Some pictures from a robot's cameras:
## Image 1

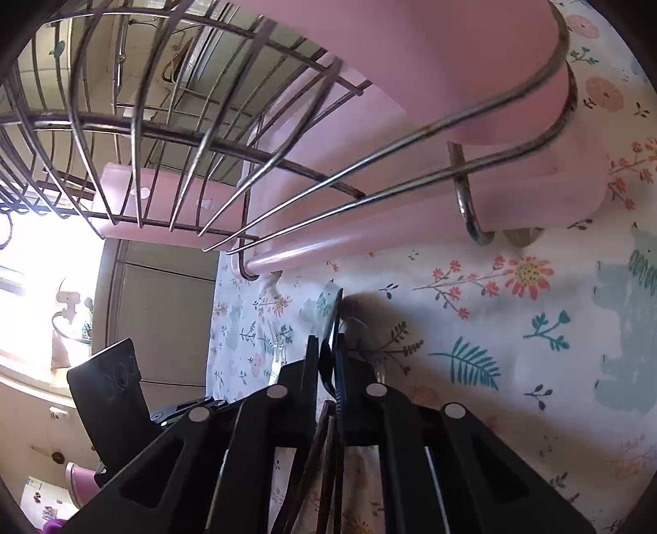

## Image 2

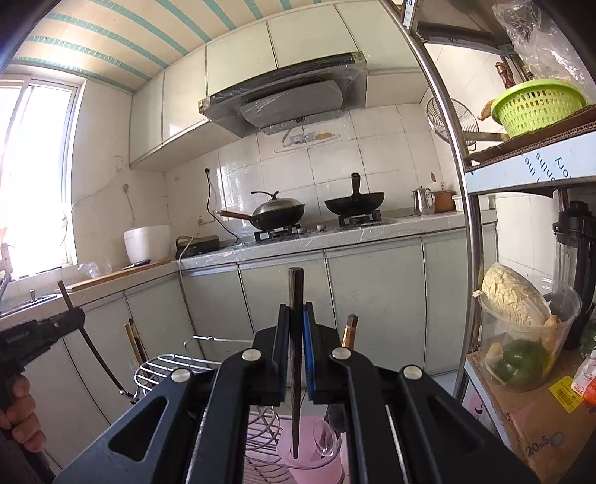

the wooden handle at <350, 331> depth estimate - 169 mm
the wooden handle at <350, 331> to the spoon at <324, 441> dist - 111 mm
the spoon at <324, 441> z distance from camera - 154 mm
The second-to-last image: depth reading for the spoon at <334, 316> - 134 mm
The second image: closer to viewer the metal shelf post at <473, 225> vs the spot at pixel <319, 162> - the metal shelf post at <473, 225>
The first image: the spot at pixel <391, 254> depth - 121 mm
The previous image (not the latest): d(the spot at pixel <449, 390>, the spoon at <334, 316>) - 70 mm
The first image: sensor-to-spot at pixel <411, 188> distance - 72 mm
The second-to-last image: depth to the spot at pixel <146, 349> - 616 mm
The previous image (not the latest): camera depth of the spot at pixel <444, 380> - 89 mm
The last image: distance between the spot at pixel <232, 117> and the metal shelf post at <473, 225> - 1374 mm
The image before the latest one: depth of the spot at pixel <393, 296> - 116 mm
